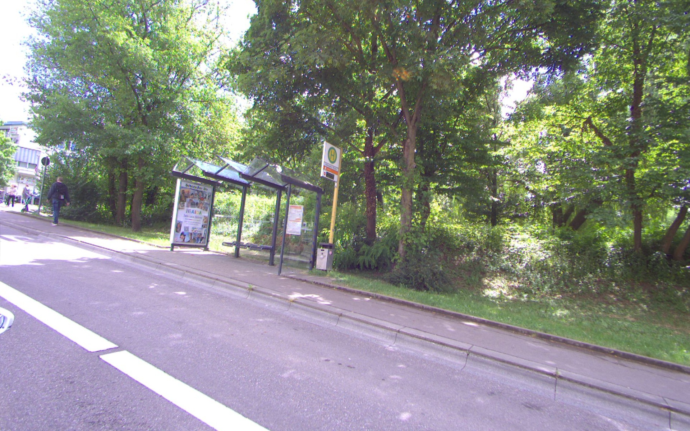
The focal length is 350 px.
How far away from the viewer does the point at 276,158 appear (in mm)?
37026

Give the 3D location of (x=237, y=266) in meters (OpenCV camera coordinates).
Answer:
(-2.93, 1.07, 9.51)

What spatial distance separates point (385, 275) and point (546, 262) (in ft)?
18.6

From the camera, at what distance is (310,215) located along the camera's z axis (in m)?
17.1

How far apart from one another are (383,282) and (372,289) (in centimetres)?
228

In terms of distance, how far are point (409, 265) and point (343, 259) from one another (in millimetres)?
2903

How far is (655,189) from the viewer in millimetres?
9527

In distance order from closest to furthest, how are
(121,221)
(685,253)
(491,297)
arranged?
(491,297) < (685,253) < (121,221)

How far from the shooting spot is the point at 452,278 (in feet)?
37.1

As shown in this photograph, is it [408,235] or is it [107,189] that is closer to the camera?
[408,235]

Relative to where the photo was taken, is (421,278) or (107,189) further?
(107,189)

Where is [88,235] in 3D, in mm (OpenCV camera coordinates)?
(-9178, 338, 12622)

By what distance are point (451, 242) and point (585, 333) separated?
730 cm

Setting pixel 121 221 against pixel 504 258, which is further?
pixel 121 221

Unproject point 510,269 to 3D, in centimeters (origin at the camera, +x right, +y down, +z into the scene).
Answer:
(536, 140, 1157)

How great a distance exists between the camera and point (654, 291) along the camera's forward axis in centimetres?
972

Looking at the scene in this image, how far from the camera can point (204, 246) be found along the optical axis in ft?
39.9

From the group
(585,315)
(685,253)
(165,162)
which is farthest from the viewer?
(165,162)

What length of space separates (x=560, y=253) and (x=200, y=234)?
1244cm

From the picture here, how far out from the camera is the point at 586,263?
11.3m

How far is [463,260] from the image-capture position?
12.5 meters

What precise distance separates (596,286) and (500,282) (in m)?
2.51

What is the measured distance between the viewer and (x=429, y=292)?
945cm
